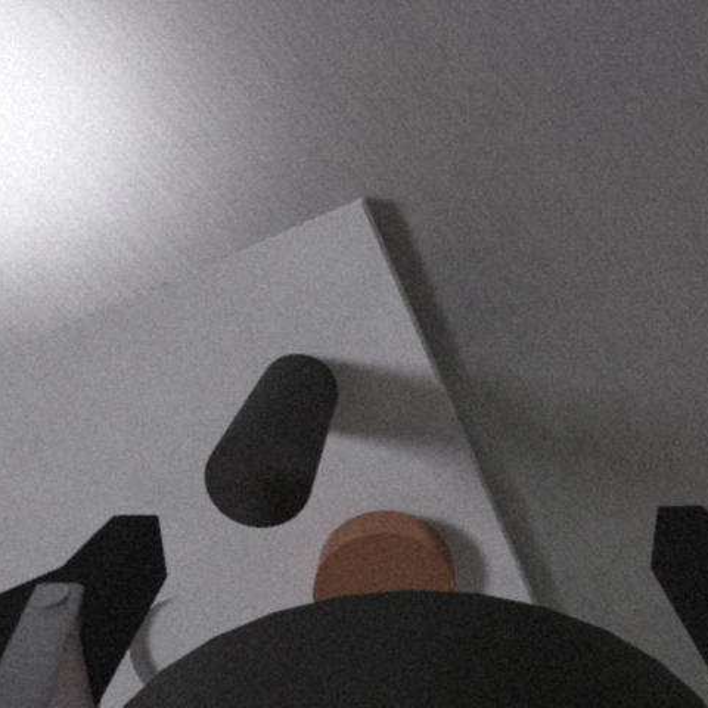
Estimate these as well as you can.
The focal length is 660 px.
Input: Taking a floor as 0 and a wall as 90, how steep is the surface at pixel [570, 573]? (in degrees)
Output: Approximately 0°.
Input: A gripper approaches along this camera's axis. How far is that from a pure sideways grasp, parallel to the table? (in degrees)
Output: Approximately 72°.
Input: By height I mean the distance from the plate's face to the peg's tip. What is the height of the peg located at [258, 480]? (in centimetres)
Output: Approximately 5.3 centimetres.
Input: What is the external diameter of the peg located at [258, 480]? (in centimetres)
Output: Approximately 2.2 centimetres.
